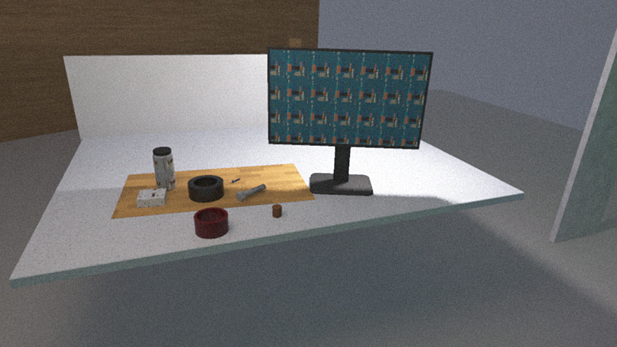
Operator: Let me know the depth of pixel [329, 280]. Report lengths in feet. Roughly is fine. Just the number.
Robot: 6
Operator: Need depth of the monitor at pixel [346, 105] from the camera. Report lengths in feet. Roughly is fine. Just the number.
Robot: 4
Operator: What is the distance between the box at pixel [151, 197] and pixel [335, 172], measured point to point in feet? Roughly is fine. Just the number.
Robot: 2
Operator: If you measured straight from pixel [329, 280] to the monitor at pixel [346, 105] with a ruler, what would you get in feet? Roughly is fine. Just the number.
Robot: 3
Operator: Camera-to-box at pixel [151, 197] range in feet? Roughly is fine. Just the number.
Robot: 4
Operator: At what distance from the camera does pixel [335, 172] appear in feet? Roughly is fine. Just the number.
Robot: 4
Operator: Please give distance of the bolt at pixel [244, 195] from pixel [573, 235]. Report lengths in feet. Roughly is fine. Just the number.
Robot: 7
